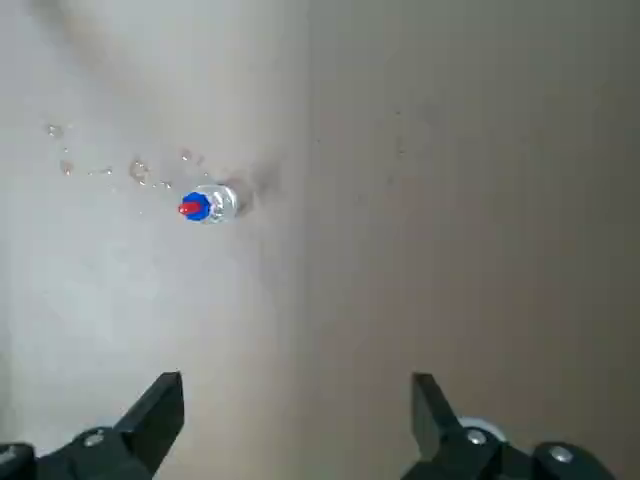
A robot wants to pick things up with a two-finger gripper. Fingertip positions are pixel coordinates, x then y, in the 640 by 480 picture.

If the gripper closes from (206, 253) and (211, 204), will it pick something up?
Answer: No

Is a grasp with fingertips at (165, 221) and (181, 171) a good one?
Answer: No

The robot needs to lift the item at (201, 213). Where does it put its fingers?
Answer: [[201, 183], [207, 227]]

